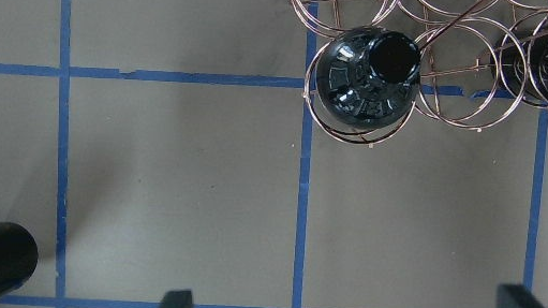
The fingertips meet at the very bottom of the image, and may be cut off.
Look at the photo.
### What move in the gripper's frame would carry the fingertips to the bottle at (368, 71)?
Right by 1.9 centimeters, up by 7.2 centimeters, forward by 9.0 centimeters.

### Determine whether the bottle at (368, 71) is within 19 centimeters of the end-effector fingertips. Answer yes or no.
Yes.

